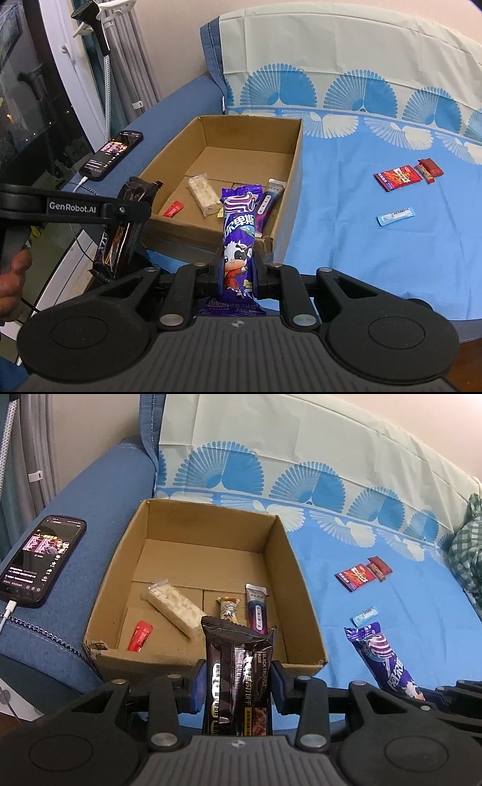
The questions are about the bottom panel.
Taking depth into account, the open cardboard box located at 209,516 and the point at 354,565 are 43.6 cm apart.
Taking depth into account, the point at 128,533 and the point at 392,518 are 94.7 cm apart.
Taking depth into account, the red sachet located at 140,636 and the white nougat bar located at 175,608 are 6.9 cm apart.
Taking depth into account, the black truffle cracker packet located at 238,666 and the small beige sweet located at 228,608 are 27.0 cm apart.
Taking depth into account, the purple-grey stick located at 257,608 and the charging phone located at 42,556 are 35.0 cm apart.
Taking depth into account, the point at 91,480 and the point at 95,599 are 31.5 cm apart.
